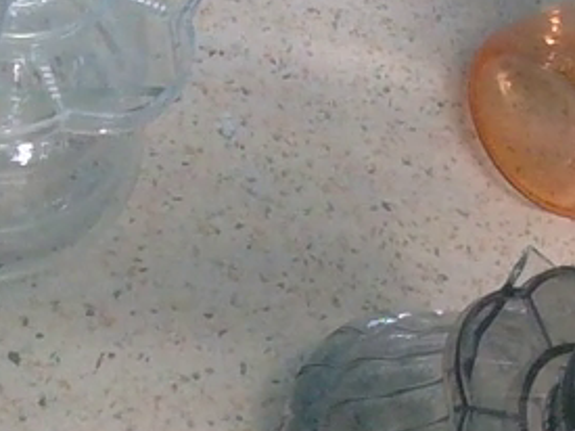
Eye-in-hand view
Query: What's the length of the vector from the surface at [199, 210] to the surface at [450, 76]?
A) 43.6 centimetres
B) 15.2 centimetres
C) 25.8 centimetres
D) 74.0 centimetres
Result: B
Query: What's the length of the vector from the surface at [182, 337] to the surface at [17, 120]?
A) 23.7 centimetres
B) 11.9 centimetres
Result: B
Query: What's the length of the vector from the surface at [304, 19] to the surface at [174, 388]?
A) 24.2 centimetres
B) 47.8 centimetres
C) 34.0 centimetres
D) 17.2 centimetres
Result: D
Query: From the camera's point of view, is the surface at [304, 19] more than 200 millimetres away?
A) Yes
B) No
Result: A
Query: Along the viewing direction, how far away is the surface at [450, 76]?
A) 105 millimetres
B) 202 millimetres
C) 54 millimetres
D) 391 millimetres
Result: D
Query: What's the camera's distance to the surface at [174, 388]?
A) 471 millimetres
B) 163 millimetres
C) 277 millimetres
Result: C
